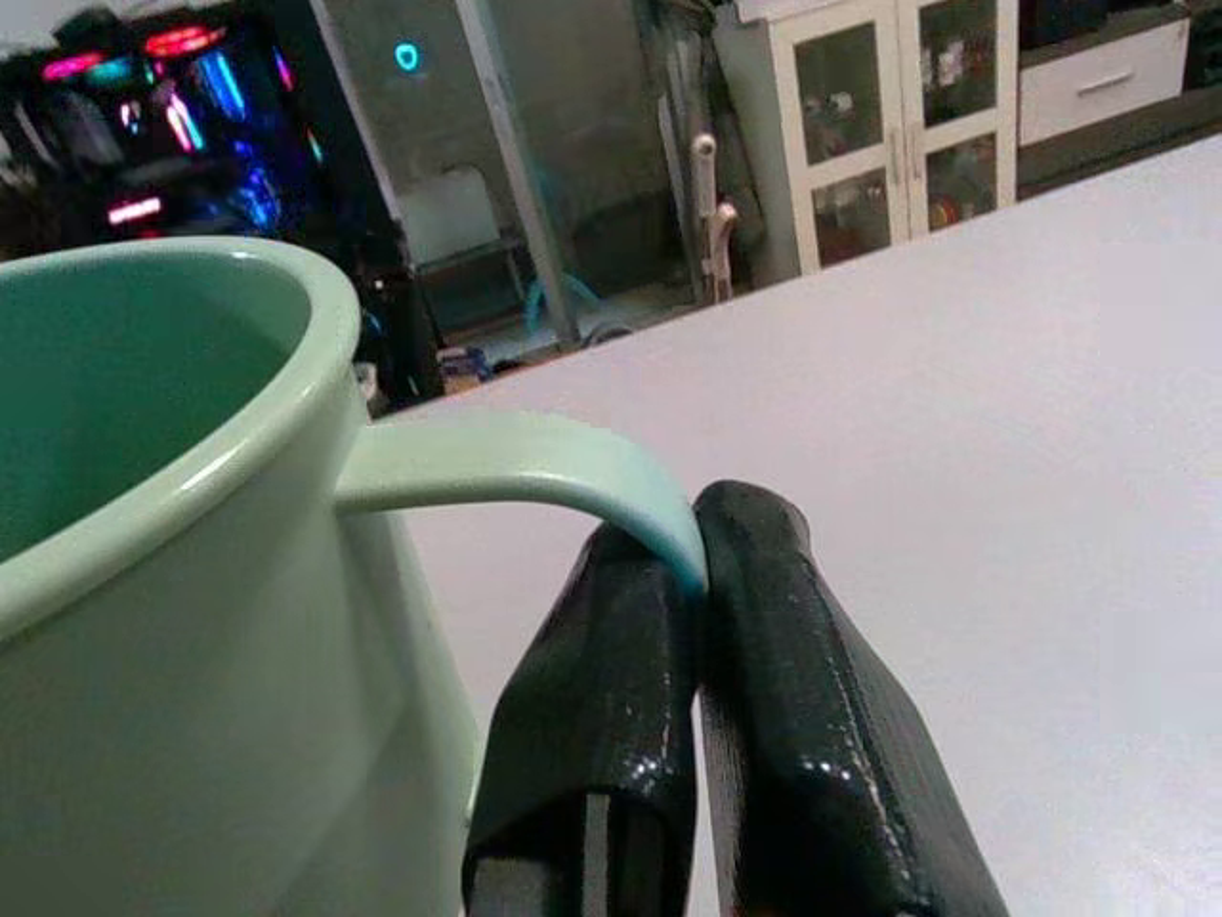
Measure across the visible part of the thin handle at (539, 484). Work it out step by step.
Physical size ≈ 3.8 cm
Endpoints: (359, 441), (695, 522)
Size in pixels = √((695 − 359)² + (522 − 441)²) = 346 px
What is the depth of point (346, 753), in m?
0.090
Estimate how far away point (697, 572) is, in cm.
7.8
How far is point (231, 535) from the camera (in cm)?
6.9
